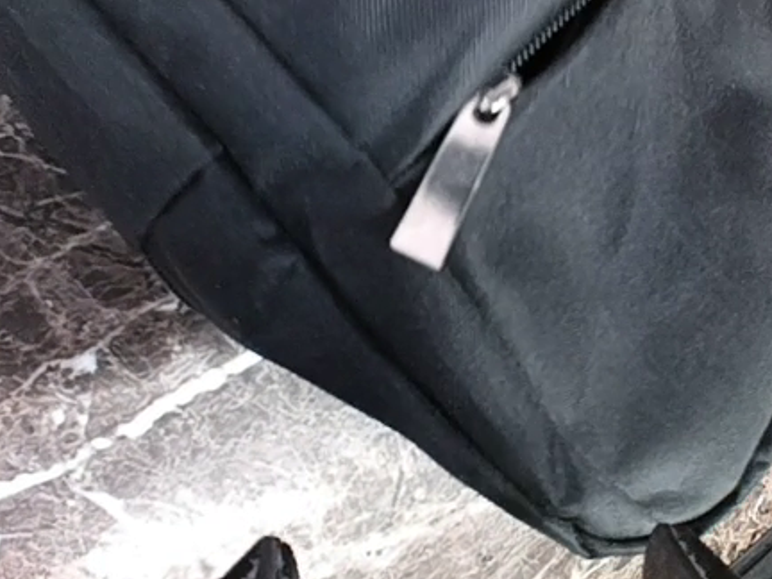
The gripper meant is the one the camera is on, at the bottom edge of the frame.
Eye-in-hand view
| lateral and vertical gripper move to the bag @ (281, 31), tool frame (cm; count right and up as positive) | (-3.2, 8.0) |
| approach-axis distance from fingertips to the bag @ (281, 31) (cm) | 3.7 |
